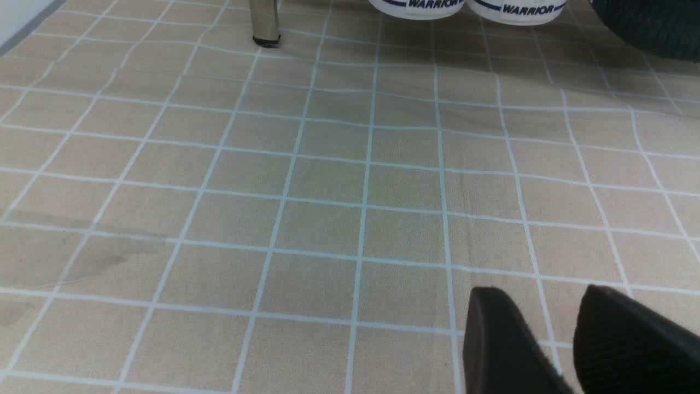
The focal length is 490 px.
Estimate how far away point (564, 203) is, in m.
0.299
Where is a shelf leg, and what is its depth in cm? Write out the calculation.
Position in the image: (265, 22)
Opposite edges: (251, 24), (279, 22)
Span in the image = sqrt((279 - 251)^2 + (24 - 22)^2) = 28 px
Physical span ≈ 2.2 cm
Distance from the camera = focal length * physical span / span in the image = 490 * 2.2 / 28 = 38.5 cm
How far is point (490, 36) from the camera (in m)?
0.462
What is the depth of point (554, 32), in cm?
47.9
